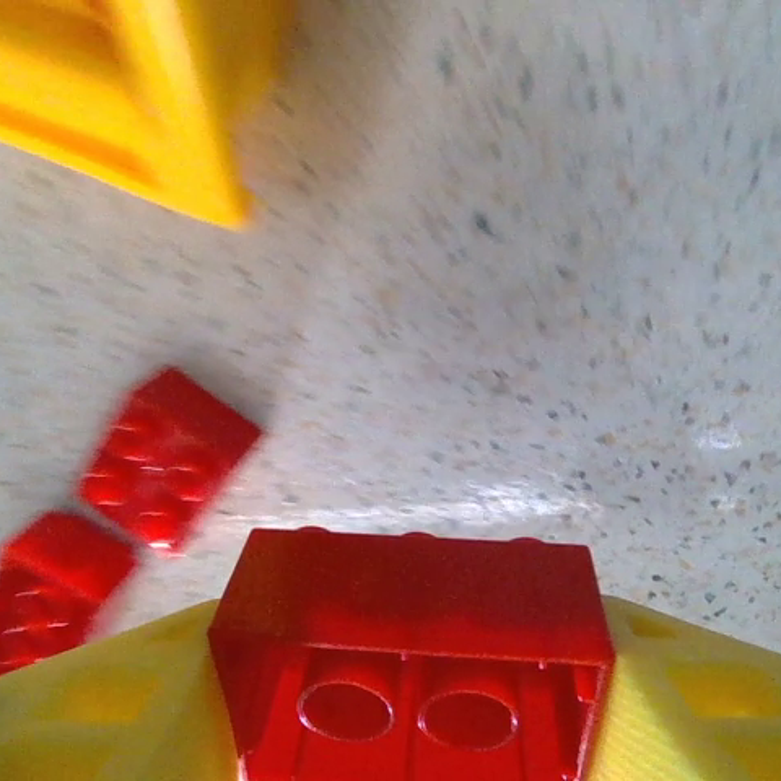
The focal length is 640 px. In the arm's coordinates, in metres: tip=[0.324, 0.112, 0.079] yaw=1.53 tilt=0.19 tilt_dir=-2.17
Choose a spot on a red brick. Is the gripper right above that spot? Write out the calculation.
Red brick: pixel (407, 627)
Where the gripper would land: (410, 633)
Error right in the picture: about 0.002 m
Error up in the picture: about 0.013 m
Picture right, in the arm's axes = (cos(yaw), sin(yaw)) = (cos(1.53), sin(1.53)) = (0.041, 0.999)
Picture up, in the arm's axes = (-sin(yaw), cos(yaw)) = (-0.999, 0.041)
Move = error right * picture right + error up * picture up = 0.002 * (0.041, 0.999) + 0.013 * (-0.999, 0.041) = (-0.013, 0.003) m
New position = tip + move = (0.324, 0.112) + (-0.013, 0.003) = (0.311, 0.115) m
Distance to move = sqrt((-0.013)^2 + 0.003^2) = 0.013 m
Lined up (within 0.02 m)? 0.013 < 0.02, so yes
